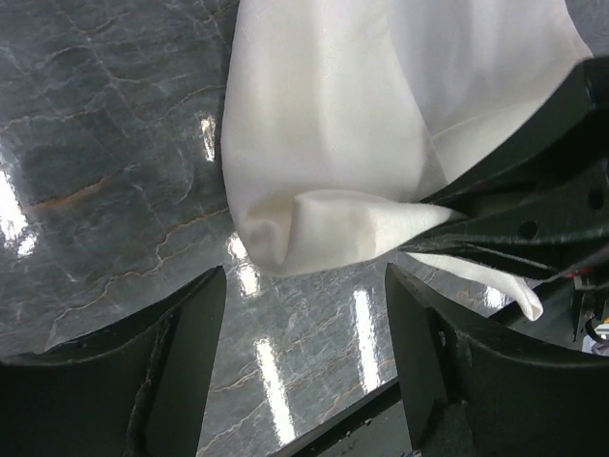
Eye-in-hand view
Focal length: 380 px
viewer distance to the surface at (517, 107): 246 millimeters
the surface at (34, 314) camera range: 145 millimeters
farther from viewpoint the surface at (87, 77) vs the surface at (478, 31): the surface at (478, 31)
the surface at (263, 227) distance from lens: 161 millimeters
